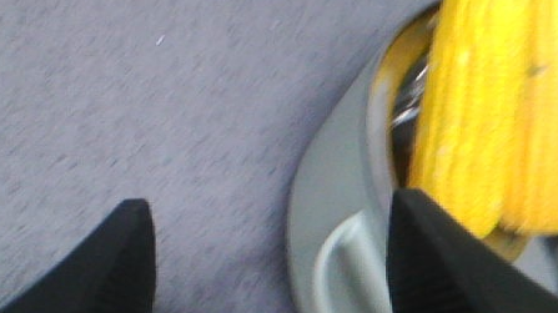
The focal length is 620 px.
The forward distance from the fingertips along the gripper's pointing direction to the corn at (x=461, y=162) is seventeen centimetres.
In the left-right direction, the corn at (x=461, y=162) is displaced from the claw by ten centimetres right.
